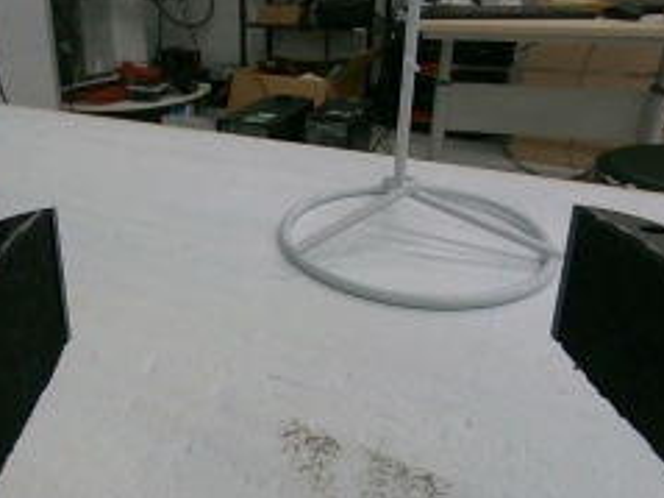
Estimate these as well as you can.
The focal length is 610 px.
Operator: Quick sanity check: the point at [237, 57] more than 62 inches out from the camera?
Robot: Yes
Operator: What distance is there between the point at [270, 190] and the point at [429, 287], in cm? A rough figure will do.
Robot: ~14 centimeters
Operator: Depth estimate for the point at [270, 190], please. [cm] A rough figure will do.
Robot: ~38 centimeters
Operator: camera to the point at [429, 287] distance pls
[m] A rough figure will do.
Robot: ~0.28 meters
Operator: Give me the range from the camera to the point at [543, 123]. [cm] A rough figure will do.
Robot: ~190 centimeters
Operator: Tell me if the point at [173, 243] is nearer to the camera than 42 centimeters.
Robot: Yes
